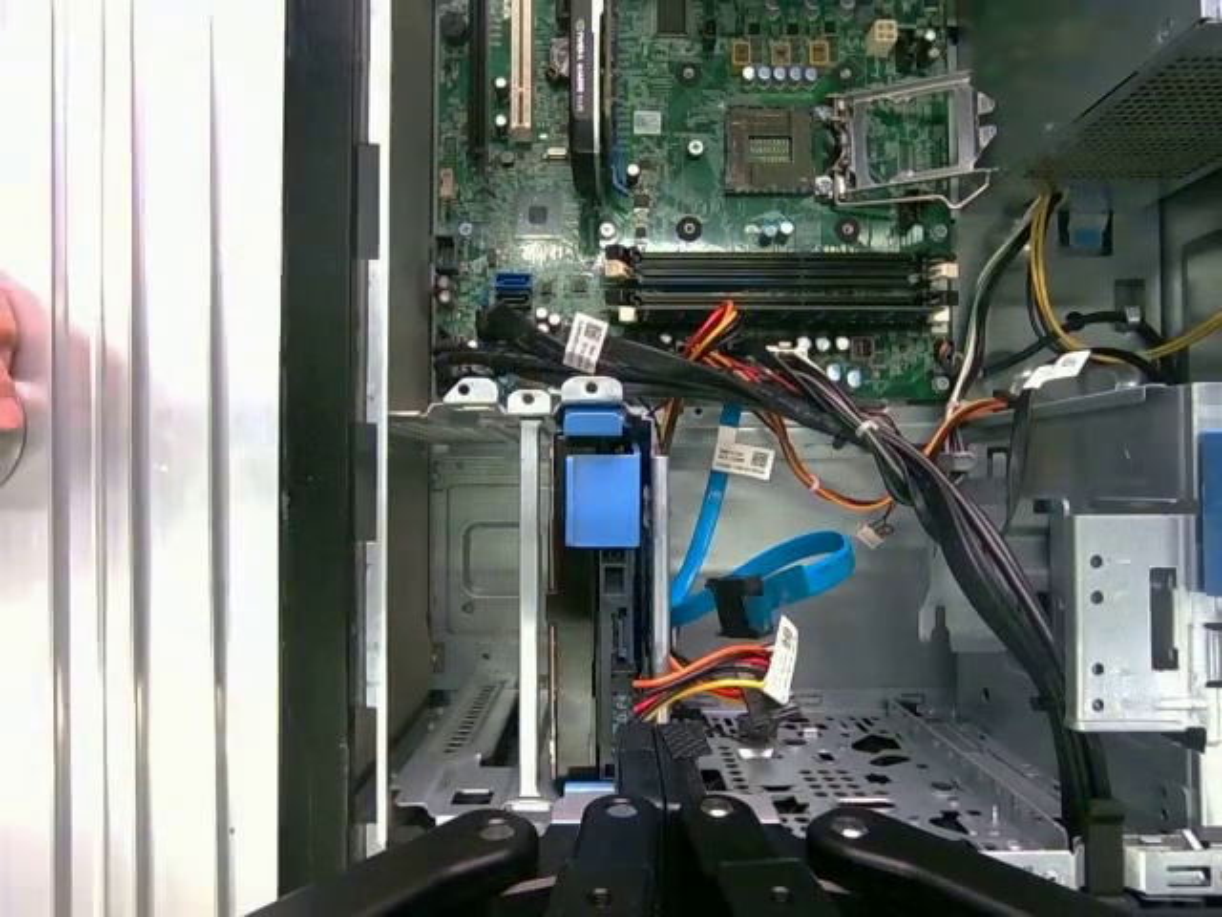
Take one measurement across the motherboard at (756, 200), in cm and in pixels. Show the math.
Physical span ≈ 23.5 cm
Opposite edges: (438, 200), (944, 200)
Span in the image = 944 - 438 = 506 px
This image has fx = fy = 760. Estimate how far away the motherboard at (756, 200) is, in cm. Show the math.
Distance = focal length * physical span / span in the image = 760 * 23.5 / 506 = 35.3 cm
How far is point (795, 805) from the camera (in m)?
0.26
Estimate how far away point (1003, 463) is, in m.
0.31
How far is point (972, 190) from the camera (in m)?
0.34
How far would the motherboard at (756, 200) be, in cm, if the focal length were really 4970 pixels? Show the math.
Distance = focal length * physical span / span in the image = 4970 * 23.5 / 506 = 230.8 cm
